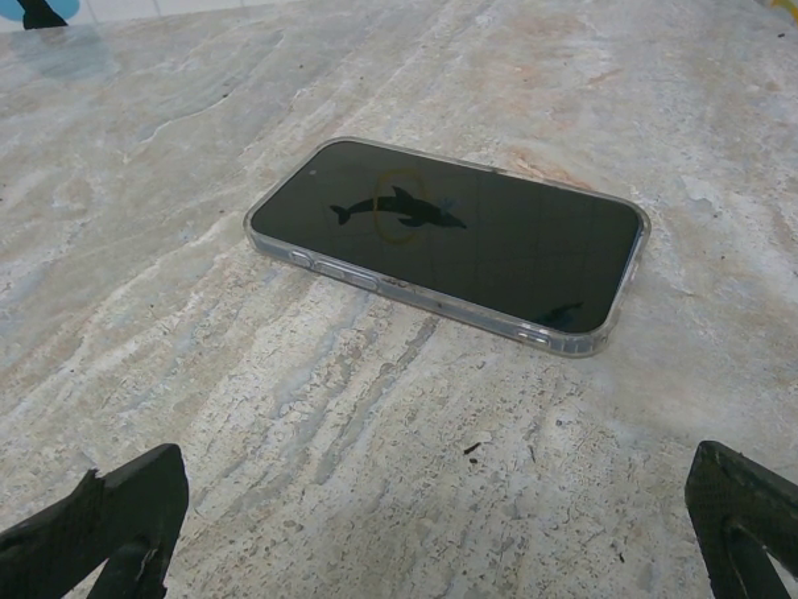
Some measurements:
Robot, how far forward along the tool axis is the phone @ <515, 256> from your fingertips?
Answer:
It's 10.0 centimetres.
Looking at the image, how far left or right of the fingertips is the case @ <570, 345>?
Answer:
From here, 4.2 centimetres right.
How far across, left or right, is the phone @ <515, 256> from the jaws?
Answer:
2.8 centimetres right to line up with the phone @ <515, 256>.
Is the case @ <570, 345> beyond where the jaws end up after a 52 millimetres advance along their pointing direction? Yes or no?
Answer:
yes
